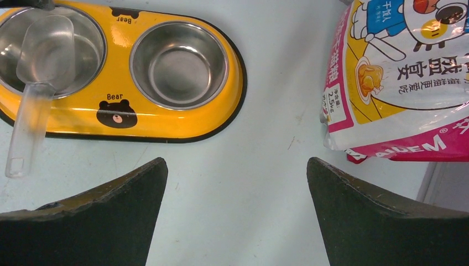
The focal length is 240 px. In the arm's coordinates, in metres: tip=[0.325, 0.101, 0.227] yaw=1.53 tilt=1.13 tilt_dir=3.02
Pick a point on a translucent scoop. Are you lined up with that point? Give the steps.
Translucent scoop: at (46, 63)
Spot straight below the gripper: (211, 178)
Gap right in the image ~ -0.230 m
Gap up in the image ~ 0.151 m
Image right, in the arm's axes = (cos(yaw), sin(yaw)) = (cos(1.53), sin(1.53)) = (0.041, 0.999)
Image up, in the arm's axes = (-sin(yaw), cos(yaw)) = (-0.999, 0.041)
Move = gap right * image right + gap up * image up = -0.230 * (0.041, 0.999) + 0.151 * (-0.999, 0.041) = (-0.160, -0.224) m
Target = tip + move = (0.325, 0.101) + (-0.160, -0.224) = (0.165, -0.123) m
Length of the move = sqrt((-0.160)**2 + (-0.224)**2) = 0.275 m
Lined up (within 0.02 m)? 0.275 >= 0.02, so no
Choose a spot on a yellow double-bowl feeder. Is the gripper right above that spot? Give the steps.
Yellow double-bowl feeder: at (157, 90)
Spot straight below the gripper: (211, 178)
Gap right in the image ~ -0.086 m
Gap up in the image ~ 0.131 m
Image right, in the arm's axes = (cos(yaw), sin(yaw)) = (cos(1.53), sin(1.53)) = (0.041, 0.999)
Image up, in the arm's axes = (-sin(yaw), cos(yaw)) = (-0.999, 0.041)
Move = gap right * image right + gap up * image up = -0.086 * (0.041, 0.999) + 0.131 * (-0.999, 0.041) = (-0.134, -0.081) m
Target = tip + move = (0.325, 0.101) + (-0.134, -0.081) = (0.191, 0.020) m
Length of the move = sqrt((-0.134)**2 + (-0.081)**2) = 0.157 m
Lined up (within 0.02 m)? 0.157 >= 0.02, so no
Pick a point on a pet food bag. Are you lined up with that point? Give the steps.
Pet food bag: at (395, 113)
Spot straight below the gripper: (211, 178)
Gap right in the image ~ 0.202 m
Gap up in the image ~ 0.068 m
Image right, in the arm's axes = (cos(yaw), sin(yaw)) = (cos(1.53), sin(1.53)) = (0.041, 0.999)
Image up, in the arm's axes = (-sin(yaw), cos(yaw)) = (-0.999, 0.041)
Move = gap right * image right + gap up * image up = 0.202 * (0.041, 0.999) + 0.068 * (-0.999, 0.041) = (-0.060, 0.205) m
Target = tip + move = (0.325, 0.101) + (-0.060, 0.205) = (0.265, 0.306) m
Length of the move = sqrt((-0.060)**2 + 0.205**2) = 0.214 m
Lined up (within 0.02 m)? 0.214 >= 0.02, so no
